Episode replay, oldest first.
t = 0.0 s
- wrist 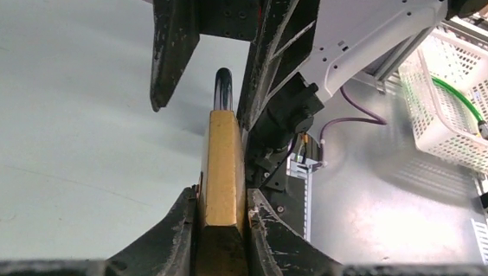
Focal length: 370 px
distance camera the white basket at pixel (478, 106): 91.0 cm.
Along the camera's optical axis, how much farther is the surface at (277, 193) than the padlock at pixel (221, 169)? 46.4 cm.
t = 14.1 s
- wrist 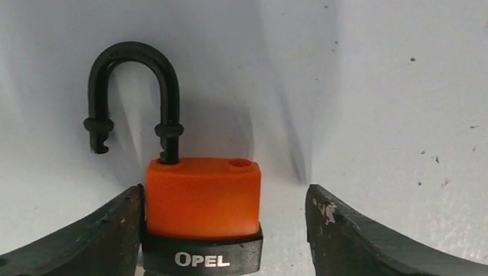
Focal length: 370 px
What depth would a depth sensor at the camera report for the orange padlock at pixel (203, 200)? 12.8 cm.
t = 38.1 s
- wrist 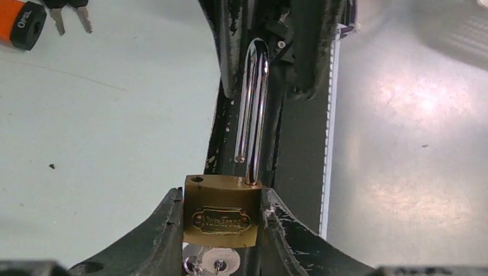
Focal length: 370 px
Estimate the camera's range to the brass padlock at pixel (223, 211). 13.8 cm.
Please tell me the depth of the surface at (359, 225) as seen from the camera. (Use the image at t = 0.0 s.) 60.2 cm.
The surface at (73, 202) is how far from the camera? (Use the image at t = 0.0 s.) 46.0 cm.
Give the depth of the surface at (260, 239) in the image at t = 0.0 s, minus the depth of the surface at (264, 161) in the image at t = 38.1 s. -31.6 cm.
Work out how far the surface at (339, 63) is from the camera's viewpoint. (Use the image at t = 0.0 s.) 50.0 cm.
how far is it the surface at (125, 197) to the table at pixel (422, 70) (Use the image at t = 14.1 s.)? 11.8 cm.
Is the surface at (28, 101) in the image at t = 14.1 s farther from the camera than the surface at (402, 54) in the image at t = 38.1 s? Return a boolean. False
